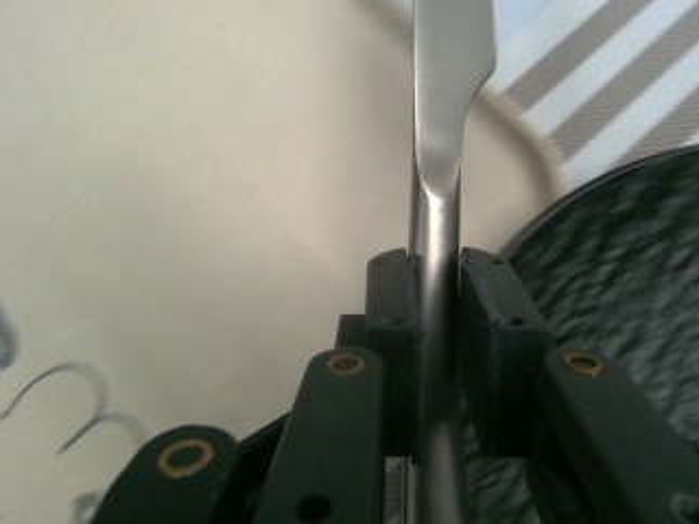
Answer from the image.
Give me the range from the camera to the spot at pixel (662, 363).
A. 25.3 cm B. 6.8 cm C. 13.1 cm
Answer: C
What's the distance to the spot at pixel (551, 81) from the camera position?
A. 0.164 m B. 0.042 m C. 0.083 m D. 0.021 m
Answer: A
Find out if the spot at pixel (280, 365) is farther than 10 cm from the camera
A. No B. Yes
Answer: B
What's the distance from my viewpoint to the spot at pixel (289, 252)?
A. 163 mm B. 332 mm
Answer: A
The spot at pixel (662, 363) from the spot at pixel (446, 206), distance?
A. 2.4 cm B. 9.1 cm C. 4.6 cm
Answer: B
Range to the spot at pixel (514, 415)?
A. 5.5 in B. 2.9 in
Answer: B
